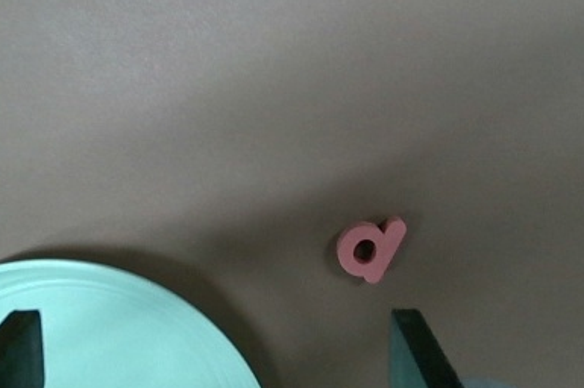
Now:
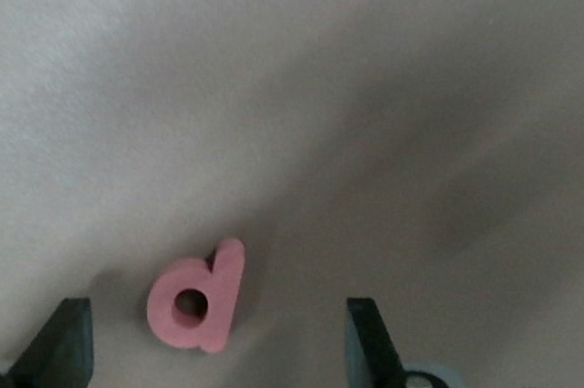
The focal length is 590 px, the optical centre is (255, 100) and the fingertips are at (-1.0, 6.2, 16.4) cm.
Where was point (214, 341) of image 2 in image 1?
[373, 276]
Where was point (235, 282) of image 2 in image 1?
[396, 243]
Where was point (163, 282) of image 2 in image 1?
[352, 232]
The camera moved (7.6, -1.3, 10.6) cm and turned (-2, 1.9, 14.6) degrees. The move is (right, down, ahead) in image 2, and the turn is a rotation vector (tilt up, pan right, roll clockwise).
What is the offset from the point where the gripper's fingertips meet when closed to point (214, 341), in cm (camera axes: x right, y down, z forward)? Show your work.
Same point in image 1: (373, 276)
Lens distortion: small
Corrected for the turn = (373, 276) rotated by (2, -1.9, -14.6) degrees = (389, 221)
Parallax in x = 389 - 214 = 175 px
Pixels from centre = 389 - 255 = 134 px
Depth = (focal length * move right - pixels from centre * move ahead) / parallax = (590 * 7.6 - 134 * 10.6) / 175 = (4484 - 1420.4) / 175 = 3063.6 / 175 = 17.5 cm
Right of the camera = (x - centre x) * depth / focal length = (214 - 255) * 17.5 / 590 = -1.2 cm
Down from the camera = (y - centre y) * depth / focal length = (341 - 100) * 17.5 / 590 = 7.1 cm
From the fingertips = (right, down, depth) - fingertips = (-1.2, 7.1, 17.5) - (-1.0, 6.2, 16.4) = (-0.2, 0.9, 1.1) cm
Between the fingers? maybe
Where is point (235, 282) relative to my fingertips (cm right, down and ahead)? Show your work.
Same point in image 1: (396, 243)
Lens distortion: small
Corrected for the turn = (396, 243) rotated by (2, -1.9, -14.6) degrees = (403, 184)
Parallax in x = 403 - 235 = 168 px
Pixels from centre = 403 - 255 = 148 px
Depth = (focal length * move right - pixels from centre * move ahead) / parallax = (590 * 7.6 - 148 * 10.6) / 168 = (4484 - 1568.8) / 168 = 2915.2 / 168 = 17.4 cm
Right of the camera = (x - centre x) * depth / focal length = (235 - 255) * 17.4 / 590 = -0.6 cm
Down from the camera = (y - centre y) * depth / focal length = (282 - 100) * 17.4 / 590 = 5.4 cm
From the fingertips = (right, down, depth) - fingertips = (-0.6, 5.4, 17.4) - (-1.0, 6.2, 16.4) = (0.4, -0.8, 1.0) cm
Between the fingers? maybe
